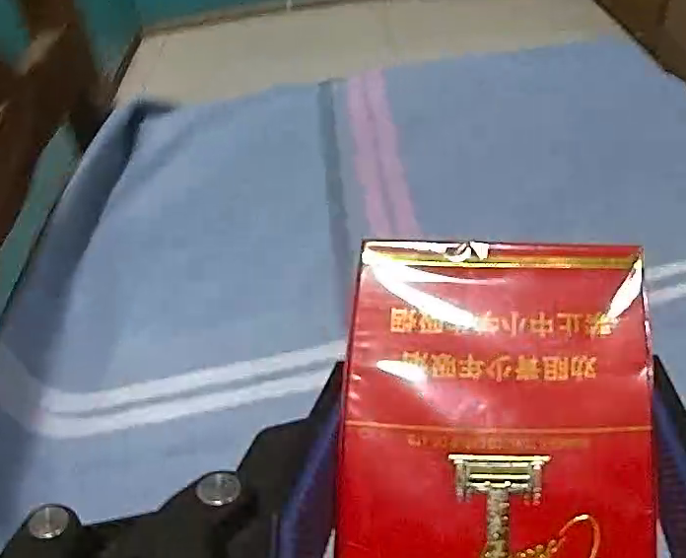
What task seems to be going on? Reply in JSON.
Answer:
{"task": "holding or moving a small pack with a gripper", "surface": "cloth-covered"}
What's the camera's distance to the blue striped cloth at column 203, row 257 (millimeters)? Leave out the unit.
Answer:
310
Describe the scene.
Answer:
A shiny red pack with gold Chinese lettering, seen upside down, is held at the lower right by a dark gripper. Behind it is a blue cloth with pink and white stripes spread over a flat surface. A pale tiled floor, a teal wall and brown wooden parts show near the edges.
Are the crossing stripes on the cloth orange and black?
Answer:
No, they're pink, white and dark blue-grey.
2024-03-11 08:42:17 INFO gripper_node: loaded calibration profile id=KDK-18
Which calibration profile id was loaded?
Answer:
The loaded calibration profile id was KDK-18.
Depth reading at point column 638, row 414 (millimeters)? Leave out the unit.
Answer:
95
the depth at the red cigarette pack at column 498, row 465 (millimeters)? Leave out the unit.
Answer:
97
